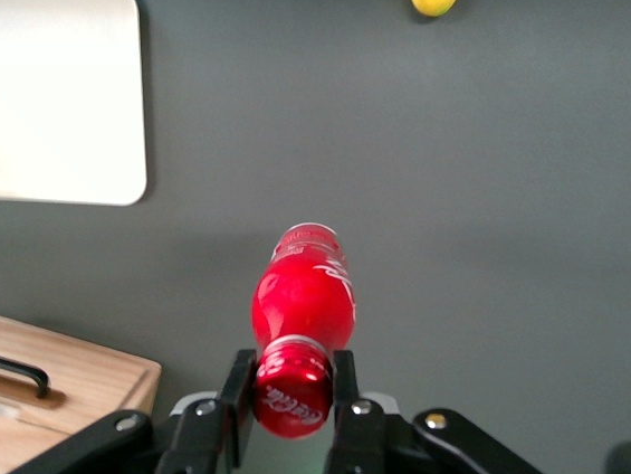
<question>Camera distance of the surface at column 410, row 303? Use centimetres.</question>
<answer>60.4</answer>
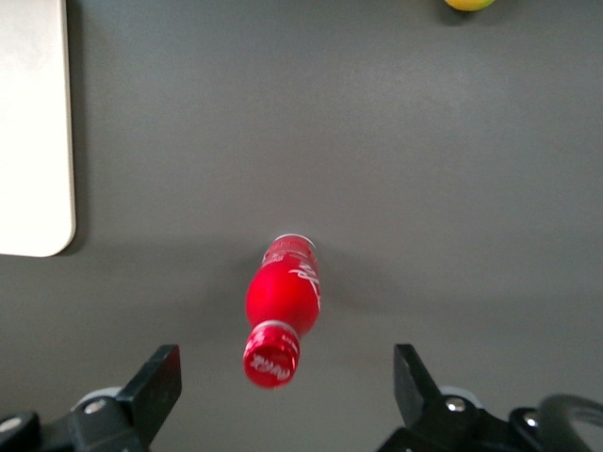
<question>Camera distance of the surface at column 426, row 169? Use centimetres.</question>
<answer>33.8</answer>
